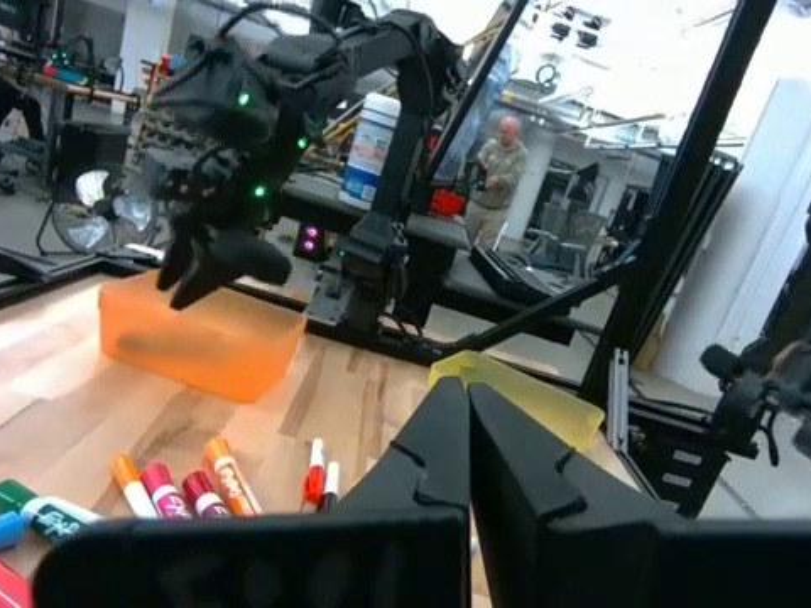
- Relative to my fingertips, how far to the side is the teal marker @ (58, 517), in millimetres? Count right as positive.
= -219
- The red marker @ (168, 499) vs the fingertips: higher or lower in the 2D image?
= lower
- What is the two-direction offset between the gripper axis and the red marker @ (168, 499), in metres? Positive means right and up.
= [-0.174, -0.178]
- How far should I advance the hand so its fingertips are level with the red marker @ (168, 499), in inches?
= 7.5
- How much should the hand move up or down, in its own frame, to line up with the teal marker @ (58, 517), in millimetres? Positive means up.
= -163
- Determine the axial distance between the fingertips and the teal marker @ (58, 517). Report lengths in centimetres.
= 15.3
